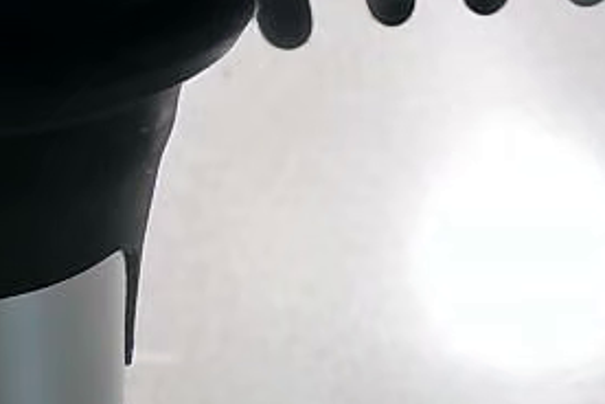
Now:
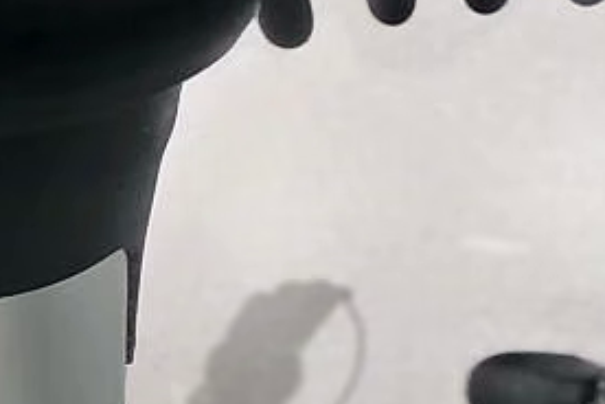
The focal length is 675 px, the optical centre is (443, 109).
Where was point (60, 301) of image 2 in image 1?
on the gripper
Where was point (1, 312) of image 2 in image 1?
on the gripper
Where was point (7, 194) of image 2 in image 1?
on the gripper
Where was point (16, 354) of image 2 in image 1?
on the gripper
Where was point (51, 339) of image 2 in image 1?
on the gripper
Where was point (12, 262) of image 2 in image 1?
on the gripper
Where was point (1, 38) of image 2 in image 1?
on the gripper
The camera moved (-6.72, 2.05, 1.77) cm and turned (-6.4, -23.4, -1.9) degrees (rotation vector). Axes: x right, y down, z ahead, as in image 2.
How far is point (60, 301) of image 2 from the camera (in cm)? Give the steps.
Match in image 1: it moves with the camera, so can't triangulate
Estimated depth ≈ 6.4 cm
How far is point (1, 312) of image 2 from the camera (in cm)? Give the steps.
Match in image 1: it moves with the camera, so can't triangulate
Estimated depth ≈ 6.0 cm
